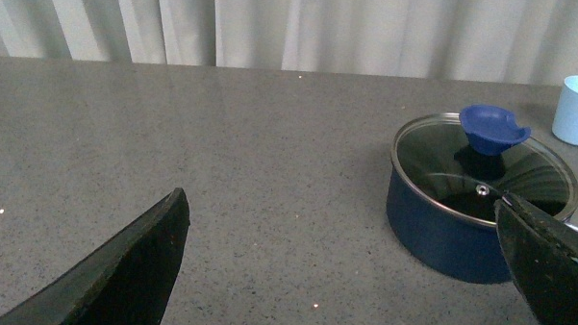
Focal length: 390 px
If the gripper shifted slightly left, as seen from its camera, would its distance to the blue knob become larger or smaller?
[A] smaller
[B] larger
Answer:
B
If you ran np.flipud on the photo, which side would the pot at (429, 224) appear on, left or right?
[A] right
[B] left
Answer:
A
